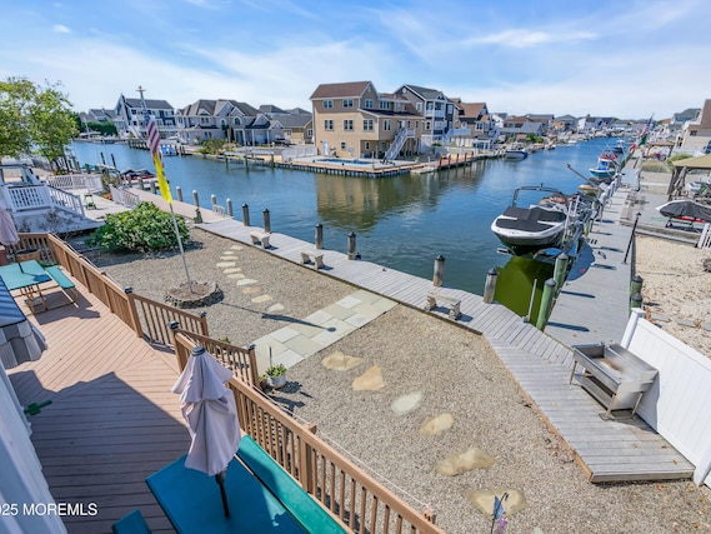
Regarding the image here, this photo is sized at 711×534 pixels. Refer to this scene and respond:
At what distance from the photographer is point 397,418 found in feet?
23.6

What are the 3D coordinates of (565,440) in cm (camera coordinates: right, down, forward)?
(387, 319, 636)

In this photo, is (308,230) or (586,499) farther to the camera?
(308,230)

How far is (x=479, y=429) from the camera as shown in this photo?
22.4 feet

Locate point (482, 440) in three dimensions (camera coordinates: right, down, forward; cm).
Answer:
(241, 326, 658)

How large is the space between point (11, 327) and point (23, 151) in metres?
30.4

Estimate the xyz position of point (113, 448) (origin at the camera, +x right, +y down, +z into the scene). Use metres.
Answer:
(-3.52, 2.65, 5.39)

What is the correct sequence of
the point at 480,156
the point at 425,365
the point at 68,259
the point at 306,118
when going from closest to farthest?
the point at 425,365 < the point at 68,259 < the point at 480,156 < the point at 306,118

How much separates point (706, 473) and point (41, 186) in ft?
80.2

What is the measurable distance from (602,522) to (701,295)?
12135mm

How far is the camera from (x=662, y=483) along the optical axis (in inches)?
225

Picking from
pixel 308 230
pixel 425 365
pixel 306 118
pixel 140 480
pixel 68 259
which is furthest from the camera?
pixel 306 118

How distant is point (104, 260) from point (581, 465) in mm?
17835

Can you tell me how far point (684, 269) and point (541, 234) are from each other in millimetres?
5990

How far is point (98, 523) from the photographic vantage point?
14.4 ft

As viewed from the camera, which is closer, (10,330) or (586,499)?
(10,330)

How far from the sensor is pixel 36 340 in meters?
5.04

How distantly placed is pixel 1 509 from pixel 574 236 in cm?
2230

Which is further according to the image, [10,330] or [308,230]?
[308,230]

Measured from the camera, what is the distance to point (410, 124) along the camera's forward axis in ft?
181

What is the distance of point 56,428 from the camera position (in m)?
5.74

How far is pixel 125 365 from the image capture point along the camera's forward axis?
7.17 metres

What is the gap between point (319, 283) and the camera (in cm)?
1354
